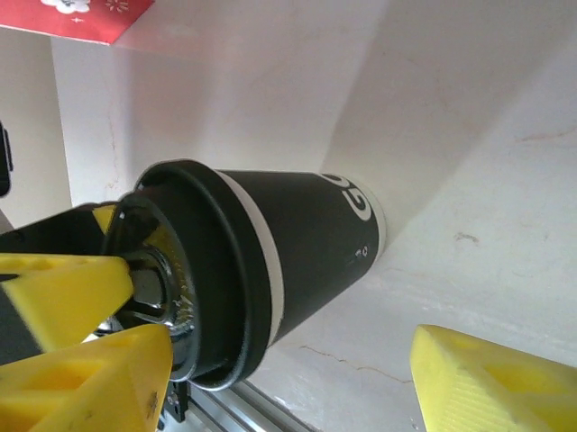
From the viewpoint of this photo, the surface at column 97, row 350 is 7.5cm away.
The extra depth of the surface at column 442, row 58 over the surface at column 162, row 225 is 4.4cm.
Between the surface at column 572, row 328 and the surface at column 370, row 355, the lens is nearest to the surface at column 572, row 328.
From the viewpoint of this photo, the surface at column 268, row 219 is 11.8cm away.
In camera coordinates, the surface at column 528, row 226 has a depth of 14.6cm.
